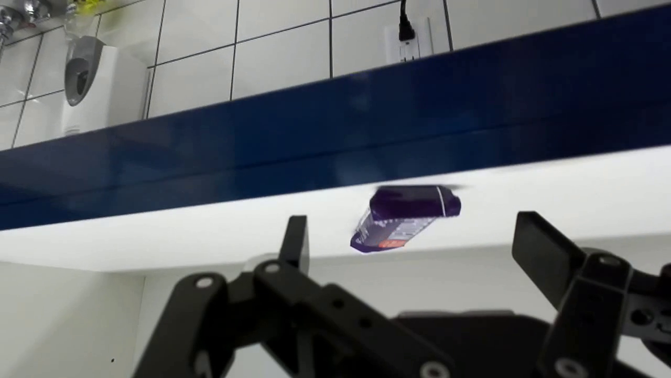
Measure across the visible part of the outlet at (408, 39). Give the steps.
Real size ~ 7.3 cm
Opposite edges: (385, 43), (430, 37)
Apparent size = sqrt((430 - 385)**2 + (43 - 37)**2) = 45 px
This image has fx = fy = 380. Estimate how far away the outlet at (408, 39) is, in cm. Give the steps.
Depth = focal length * real size / apparent size = 380 * 7.3 / 45 = 61.6 cm
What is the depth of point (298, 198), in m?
0.23
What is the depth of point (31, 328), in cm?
47.1
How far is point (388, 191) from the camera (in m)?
0.21
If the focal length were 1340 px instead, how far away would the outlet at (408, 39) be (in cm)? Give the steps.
Depth = focal length * real size / apparent size = 1340 * 7.3 / 45 = 217.4 cm
